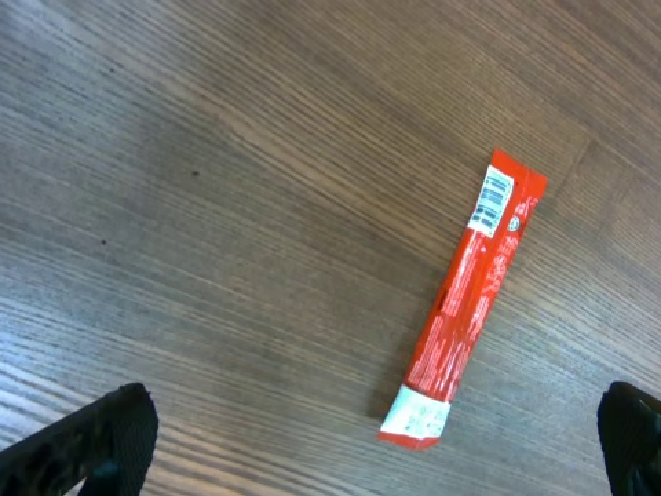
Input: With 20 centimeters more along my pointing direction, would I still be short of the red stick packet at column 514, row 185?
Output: no
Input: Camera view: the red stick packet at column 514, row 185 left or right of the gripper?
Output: right
